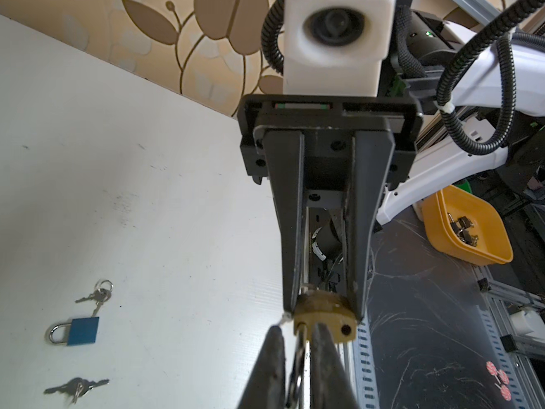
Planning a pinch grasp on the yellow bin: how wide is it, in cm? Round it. 26 cm
